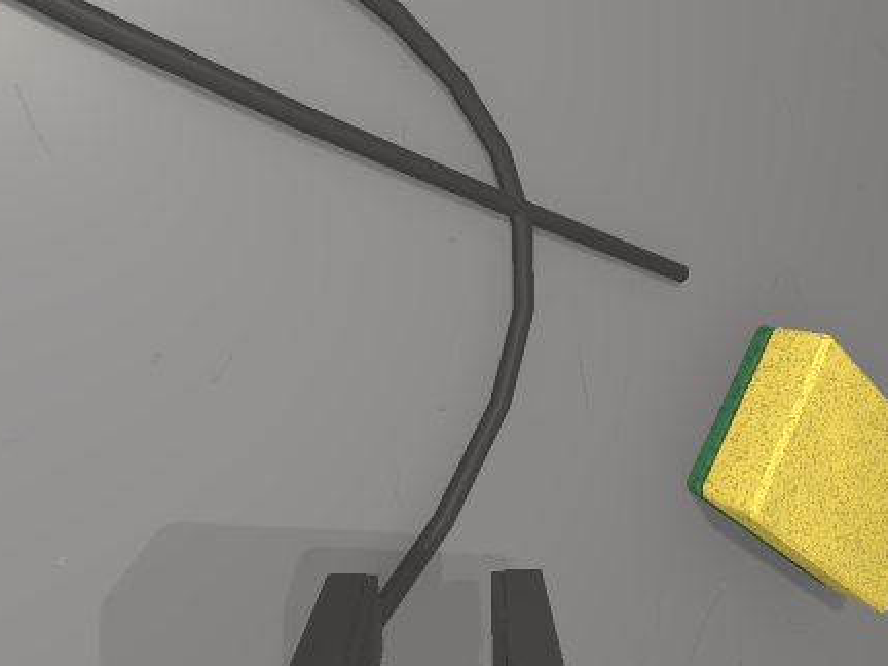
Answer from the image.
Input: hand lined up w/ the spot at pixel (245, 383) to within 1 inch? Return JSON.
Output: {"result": false}
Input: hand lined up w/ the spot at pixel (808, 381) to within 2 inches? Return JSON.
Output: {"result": false}
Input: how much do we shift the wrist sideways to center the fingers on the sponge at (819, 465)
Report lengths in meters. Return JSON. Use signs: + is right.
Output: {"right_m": 0.127}
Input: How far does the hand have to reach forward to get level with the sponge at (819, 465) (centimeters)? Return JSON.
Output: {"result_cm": 9.2}
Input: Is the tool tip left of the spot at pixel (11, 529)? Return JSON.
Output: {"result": false}
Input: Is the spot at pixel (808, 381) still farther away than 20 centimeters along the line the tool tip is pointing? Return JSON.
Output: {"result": false}
